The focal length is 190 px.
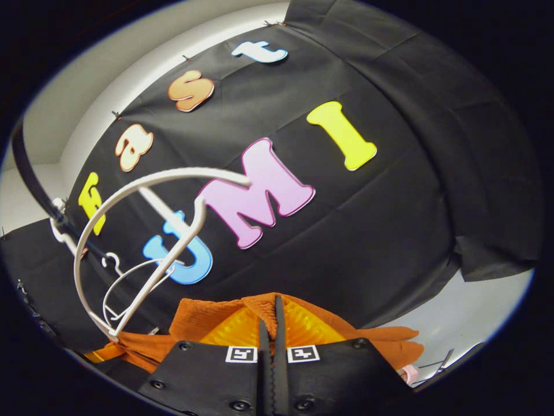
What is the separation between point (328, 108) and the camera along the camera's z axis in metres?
0.559

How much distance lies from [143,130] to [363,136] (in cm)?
91.9

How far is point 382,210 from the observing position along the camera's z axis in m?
0.589

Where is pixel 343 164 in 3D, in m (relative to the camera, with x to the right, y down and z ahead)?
(0.221, -0.166, 0.575)

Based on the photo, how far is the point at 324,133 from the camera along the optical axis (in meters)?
0.569

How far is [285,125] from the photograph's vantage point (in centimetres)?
57.4

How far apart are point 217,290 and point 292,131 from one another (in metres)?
0.718

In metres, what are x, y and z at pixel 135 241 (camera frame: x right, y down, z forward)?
(-0.633, 0.168, 0.639)

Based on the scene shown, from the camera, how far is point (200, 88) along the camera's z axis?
59.0 centimetres

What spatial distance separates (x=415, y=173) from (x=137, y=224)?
118.4 cm

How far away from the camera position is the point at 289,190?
58.5cm

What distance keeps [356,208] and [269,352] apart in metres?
0.595

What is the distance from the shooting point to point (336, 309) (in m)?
0.634

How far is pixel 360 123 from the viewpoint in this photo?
560 mm

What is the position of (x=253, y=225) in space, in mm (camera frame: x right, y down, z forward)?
(-78, 63, 597)

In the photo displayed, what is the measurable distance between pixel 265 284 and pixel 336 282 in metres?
0.267

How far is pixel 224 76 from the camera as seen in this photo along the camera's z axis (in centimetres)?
58.3

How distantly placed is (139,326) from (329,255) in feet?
3.926
